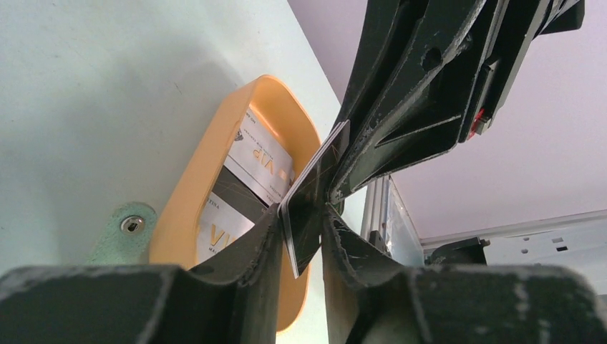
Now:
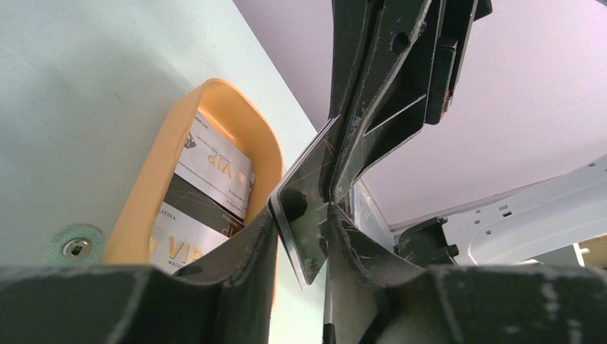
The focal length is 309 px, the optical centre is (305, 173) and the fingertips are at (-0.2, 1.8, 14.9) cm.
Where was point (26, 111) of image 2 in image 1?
[99, 93]
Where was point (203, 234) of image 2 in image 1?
[242, 226]
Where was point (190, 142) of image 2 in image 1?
[238, 135]
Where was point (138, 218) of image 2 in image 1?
[188, 204]
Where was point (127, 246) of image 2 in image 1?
[175, 231]
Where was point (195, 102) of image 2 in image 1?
[248, 98]
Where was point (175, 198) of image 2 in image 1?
[220, 188]
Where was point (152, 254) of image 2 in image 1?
[196, 240]
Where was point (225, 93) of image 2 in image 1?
[275, 90]
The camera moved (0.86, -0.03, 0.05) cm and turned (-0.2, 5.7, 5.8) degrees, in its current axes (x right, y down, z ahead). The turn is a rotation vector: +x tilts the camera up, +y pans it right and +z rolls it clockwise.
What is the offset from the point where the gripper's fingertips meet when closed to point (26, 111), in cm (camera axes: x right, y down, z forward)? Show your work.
Match in image 1: (99, 93)
Lens distortion: small
Without the rotation = (99, 93) rotated by (0.2, -5.7, -5.8) degrees = (43, 110)
Parallax in x = 43 - 26 = 17 px
Pixels from centre = 43 - 305 = -262 px
Depth = (focal length · move right - pixels from centre · move ahead) / parallax = (309 · 0.86 - (-262) · 0.05) / 17 = (265.74 - (-13.1)) / 17 = 278.84 / 17 = 16.4 cm
Right of the camera ≈ -15.0 cm
Down from the camera ≈ -3.3 cm
Offset = (right, down, depth) - fingertips = (-15.0, -3.3, 16.4) - (-0.2, 1.8, 14.9) = (-14.8, -5.1, 1.5) cm
Is that point where the fingertips would close? no
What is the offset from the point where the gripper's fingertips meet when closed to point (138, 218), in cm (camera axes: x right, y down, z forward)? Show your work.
Match in image 1: (188, 204)
Lens distortion: small
Without the rotation = (188, 204) rotated by (0.2, -5.7, -5.8) degrees = (155, 218)
Parallax in x = 155 - 138 = 17 px
Pixels from centre = 155 - 305 = -150 px
Depth = (focal length · move right - pixels from centre · move ahead) / parallax = (309 · 0.86 - (-150) · 0.05) / 17 = (265.74 - (-7.5)) / 17 = 273.24 / 17 = 16.1 cm
Right of the camera = (x - centre x) · depth / focal length = (138 - 305) · 16.1 / 309 = -8.7 cm
Down from the camera = (y - centre y) · depth / focal length = (218 - 173) · 16.1 / 309 = 2.3 cm
Offset = (right, down, depth) - fingertips = (-8.7, 2.3, 16.1) - (-0.2, 1.8, 14.9) = (-8.5, 0.5, 1.2) cm
Is that point where the fingertips would close? no
